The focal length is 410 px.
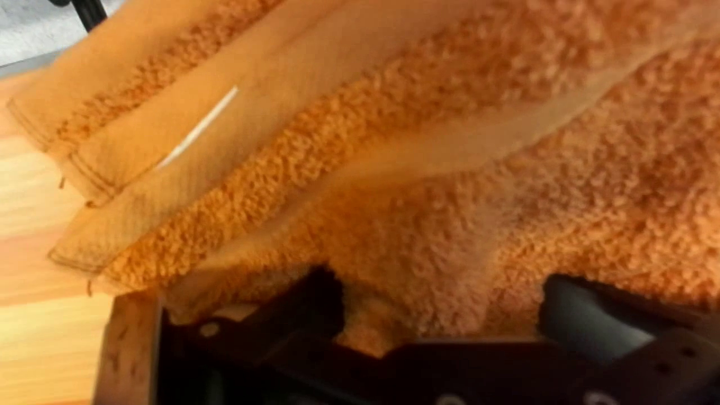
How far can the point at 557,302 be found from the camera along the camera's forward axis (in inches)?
4.37

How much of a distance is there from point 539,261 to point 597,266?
0.046ft

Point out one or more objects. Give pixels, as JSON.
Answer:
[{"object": "cloth", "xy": [428, 168]}]

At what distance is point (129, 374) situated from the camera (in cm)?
8.3

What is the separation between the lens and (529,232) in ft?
0.355

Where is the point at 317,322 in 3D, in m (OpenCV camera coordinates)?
(-0.009, 0.027, 0.093)

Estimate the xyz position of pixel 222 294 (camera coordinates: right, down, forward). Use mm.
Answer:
(-40, 27, 121)

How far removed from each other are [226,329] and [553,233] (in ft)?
0.281

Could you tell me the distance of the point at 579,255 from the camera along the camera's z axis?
0.110 metres

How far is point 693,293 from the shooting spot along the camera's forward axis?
10.6cm

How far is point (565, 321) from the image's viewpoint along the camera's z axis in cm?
10.8

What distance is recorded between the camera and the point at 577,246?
0.109 m

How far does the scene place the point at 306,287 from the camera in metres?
0.114

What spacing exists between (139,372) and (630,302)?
111 mm

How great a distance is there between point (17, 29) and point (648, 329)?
0.900 m
